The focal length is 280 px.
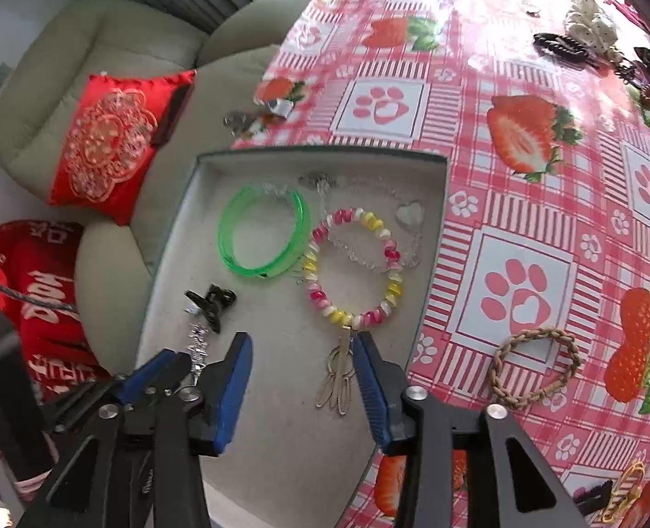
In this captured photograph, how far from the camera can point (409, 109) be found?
0.639 ft

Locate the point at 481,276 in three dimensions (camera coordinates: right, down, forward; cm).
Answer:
(9.4, 0.7, 15.0)

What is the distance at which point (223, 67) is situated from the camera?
47.4 cm

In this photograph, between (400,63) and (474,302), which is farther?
(400,63)

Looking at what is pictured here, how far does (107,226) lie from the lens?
1.769ft

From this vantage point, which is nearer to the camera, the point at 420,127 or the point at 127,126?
the point at 420,127

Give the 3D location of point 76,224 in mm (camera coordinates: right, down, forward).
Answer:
(-1179, -196, 946)

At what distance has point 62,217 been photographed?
0.87m

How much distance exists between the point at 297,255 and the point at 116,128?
25.93 inches

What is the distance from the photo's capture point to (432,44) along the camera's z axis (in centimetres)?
19.9

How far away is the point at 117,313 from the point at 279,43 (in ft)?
1.99

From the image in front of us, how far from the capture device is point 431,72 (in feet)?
0.64

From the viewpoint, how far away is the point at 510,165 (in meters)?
0.15

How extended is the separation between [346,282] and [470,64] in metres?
0.22

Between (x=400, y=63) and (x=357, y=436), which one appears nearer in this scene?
(x=357, y=436)

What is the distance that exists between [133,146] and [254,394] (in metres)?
0.63

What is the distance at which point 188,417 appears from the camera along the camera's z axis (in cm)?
6.3
